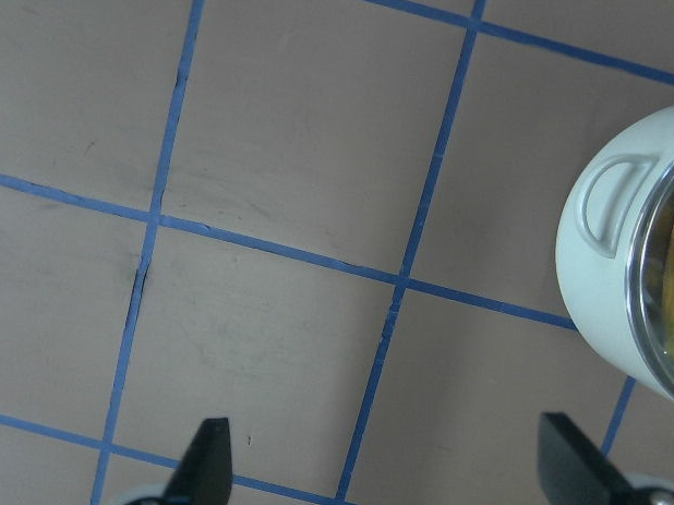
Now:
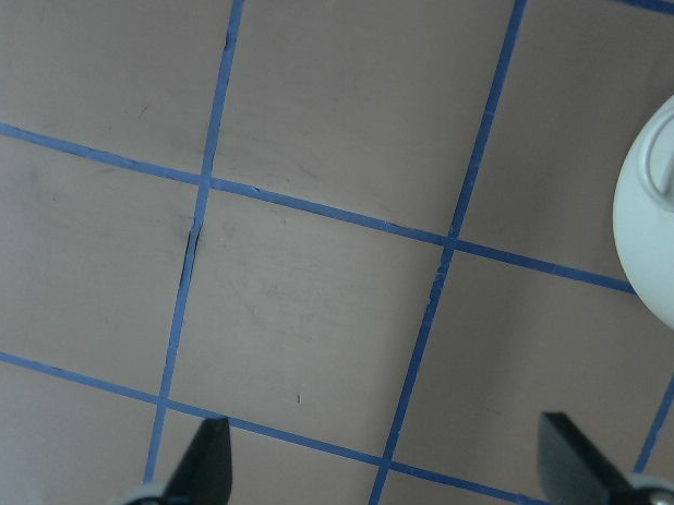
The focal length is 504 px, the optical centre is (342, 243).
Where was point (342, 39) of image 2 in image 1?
[295, 80]
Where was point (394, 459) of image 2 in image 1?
[346, 500]
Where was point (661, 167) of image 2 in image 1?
[597, 215]
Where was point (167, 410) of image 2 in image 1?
[111, 455]
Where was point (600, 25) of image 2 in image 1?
[541, 74]
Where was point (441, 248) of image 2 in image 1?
[392, 286]
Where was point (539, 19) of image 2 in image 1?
[484, 67]
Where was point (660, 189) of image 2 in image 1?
[596, 236]
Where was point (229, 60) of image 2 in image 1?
[180, 97]
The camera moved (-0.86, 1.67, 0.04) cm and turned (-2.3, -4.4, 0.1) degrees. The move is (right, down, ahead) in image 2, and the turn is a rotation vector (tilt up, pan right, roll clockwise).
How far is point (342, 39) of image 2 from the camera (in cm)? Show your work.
In image 1: (295, 80)
Lens distortion: small
With the camera's turn undone = (295, 80) rotated by (2.3, 4.4, -0.1) degrees = (333, 58)
Disparity in y = 58 - 39 = 19 px
Pixels from centre = 58 - 243 = -185 px
Depth = (focal length · move down - pixels from centre · move ahead) / disparity = (504 · 1.67 - (-185) · 0.04) / 19 = (841.68 - (-7.4)) / 19 = 849.08 / 19 = 44.7 cm
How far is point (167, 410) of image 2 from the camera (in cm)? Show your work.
In image 1: (111, 455)
Lens distortion: small
With the camera's turn undone = (111, 455) rotated by (2.3, 4.4, -0.1) degrees = (160, 426)
Disparity in y = 426 - 410 = 16 px
Pixels from centre = 426 - 243 = 183 px
Depth = (focal length · move down - pixels from centre · move ahead) / disparity = (504 · 1.67 - 183 · 0.04) / 16 = (841.68 - 7.32) / 16 = 834.36 / 16 = 52.1 cm
